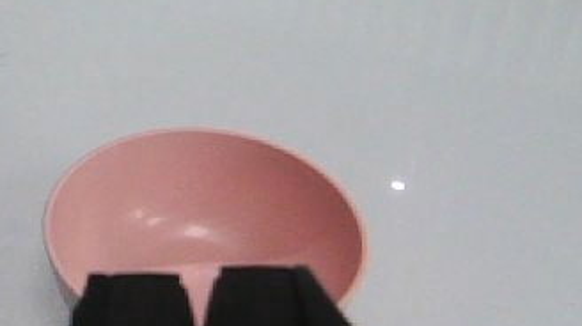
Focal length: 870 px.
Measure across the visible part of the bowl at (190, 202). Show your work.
Physical size: about 13.4 cm
Edges: (45, 228), (362, 228)
Apparent size = 362 - 45 = 317 px
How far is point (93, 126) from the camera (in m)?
0.521
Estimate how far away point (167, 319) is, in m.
0.103
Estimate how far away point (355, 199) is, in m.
0.481
